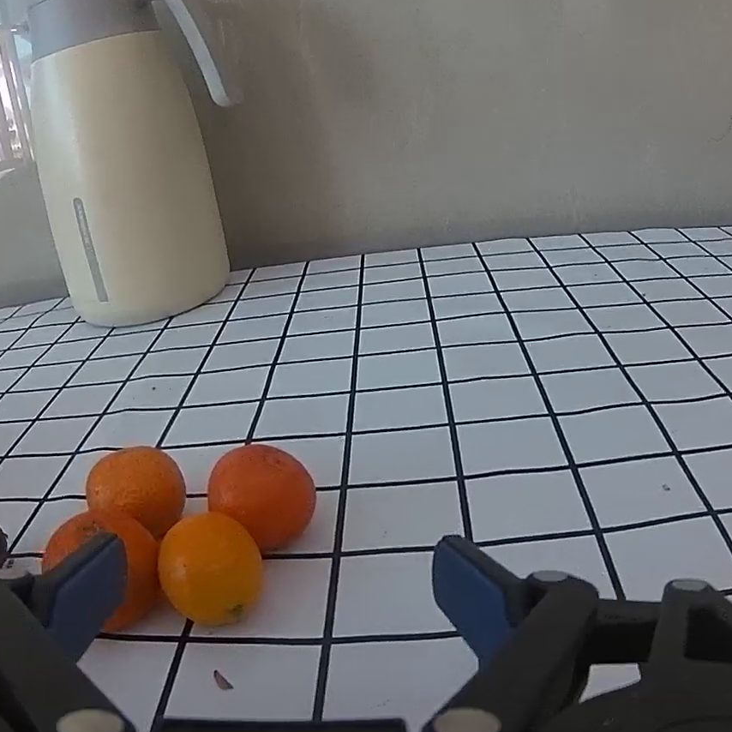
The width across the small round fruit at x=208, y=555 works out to 0.033m.
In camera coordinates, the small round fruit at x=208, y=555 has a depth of 0.191m.
